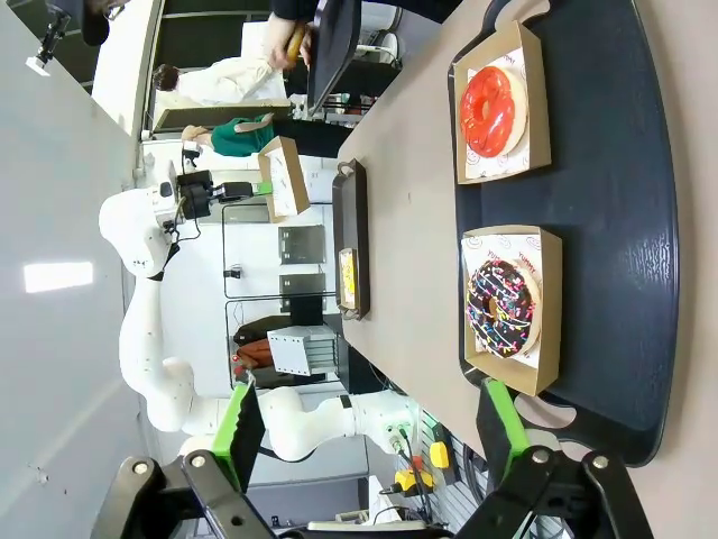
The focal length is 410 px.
In this image, the depth of the surface at (x=82, y=173) is roughly 2.78 m.
distance from the surface at (x=590, y=64) to the surface at (x=608, y=364) is roughly 0.24 m
The camera's distance to the surface at (x=657, y=19) comes out to 0.19 m.
The range from the camera to the surface at (x=102, y=317) is 3.15 m.
Of the surface at (x=590, y=64) and the surface at (x=211, y=371), the camera is closer to the surface at (x=590, y=64).
